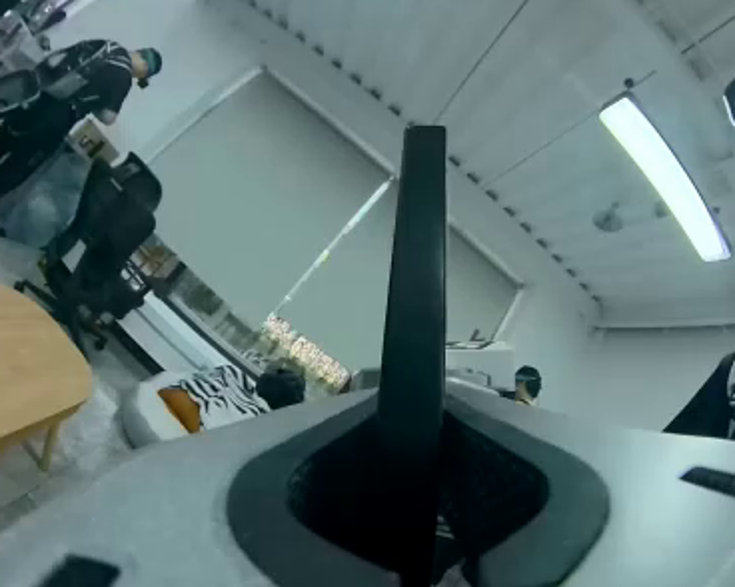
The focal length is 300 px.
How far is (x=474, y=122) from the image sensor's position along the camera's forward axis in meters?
1.934

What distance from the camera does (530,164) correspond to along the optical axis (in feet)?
6.327

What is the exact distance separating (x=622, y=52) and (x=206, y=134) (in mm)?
3092

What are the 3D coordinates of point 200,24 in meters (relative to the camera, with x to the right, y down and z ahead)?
(-1.755, -2.566, 2.102)

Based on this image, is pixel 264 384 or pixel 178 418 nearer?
pixel 178 418

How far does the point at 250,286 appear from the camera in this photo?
245.9cm

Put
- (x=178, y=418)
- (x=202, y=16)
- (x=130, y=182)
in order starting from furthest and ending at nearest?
(x=202, y=16) > (x=178, y=418) > (x=130, y=182)

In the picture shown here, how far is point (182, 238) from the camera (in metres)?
2.327

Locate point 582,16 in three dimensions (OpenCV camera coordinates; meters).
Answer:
(1.012, -1.277, 0.846)

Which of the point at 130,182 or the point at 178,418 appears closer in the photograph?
the point at 130,182

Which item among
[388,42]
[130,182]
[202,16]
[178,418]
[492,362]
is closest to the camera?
[492,362]

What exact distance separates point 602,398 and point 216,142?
4.525 m

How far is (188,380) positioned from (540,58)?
8.951ft

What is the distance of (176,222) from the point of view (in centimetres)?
231.1

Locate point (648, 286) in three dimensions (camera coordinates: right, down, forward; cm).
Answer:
(247.7, 4.0, 207.0)

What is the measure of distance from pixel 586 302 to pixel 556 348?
0.620 metres

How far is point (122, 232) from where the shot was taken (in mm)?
1211

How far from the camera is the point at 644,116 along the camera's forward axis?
2.822 feet

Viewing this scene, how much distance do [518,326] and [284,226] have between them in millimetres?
2416

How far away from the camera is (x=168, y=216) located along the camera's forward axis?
90.30 inches

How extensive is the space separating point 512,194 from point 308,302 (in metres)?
2.004

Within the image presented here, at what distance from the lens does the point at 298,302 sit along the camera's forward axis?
2566mm
